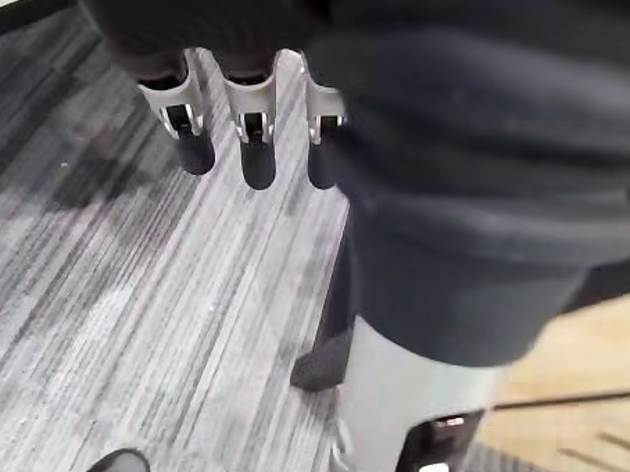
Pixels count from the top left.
- How far into the scene is the spot at pixel (615, 25), counting from the camera (centimetres)? Leave out the unit.
= 4.6
- Which is nearer to the camera, would you say: the spot at pixel (411, 81) or the spot at pixel (383, 392)?
= spot at pixel (411, 81)
- How much further from the lens than the spot at pixel (414, 350) is the spot at pixel (615, 321) (centimetres)? Leave out the unit.
= 6.7
- What's the depth of the spot at pixel (353, 164) in this frame (centimetres)? Leave out the unit.
= 6.6
